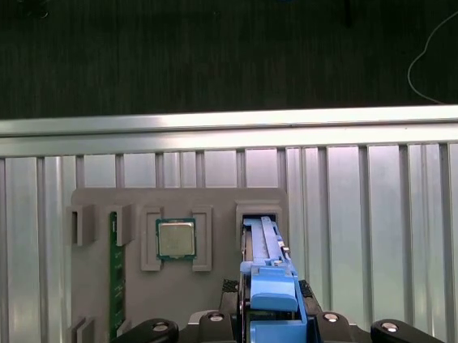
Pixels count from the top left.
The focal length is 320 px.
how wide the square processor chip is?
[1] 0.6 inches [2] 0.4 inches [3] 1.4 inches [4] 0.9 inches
3
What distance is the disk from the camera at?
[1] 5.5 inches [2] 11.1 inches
1
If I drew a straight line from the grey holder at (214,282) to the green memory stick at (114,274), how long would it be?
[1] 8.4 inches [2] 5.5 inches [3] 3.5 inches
3
